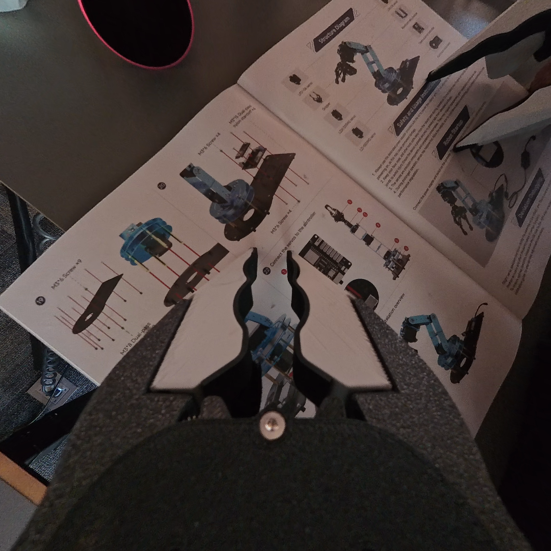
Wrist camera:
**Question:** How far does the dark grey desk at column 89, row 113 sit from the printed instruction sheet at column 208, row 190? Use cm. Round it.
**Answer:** approx 9cm

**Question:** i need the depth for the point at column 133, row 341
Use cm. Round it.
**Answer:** 14cm from the camera.

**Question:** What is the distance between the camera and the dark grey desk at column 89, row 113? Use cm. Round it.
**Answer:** Close to 15cm.

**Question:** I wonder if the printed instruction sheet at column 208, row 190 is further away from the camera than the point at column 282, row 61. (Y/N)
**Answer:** N

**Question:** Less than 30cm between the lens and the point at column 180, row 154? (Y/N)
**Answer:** Y

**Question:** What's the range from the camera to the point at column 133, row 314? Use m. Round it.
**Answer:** 0.14m, roughly.

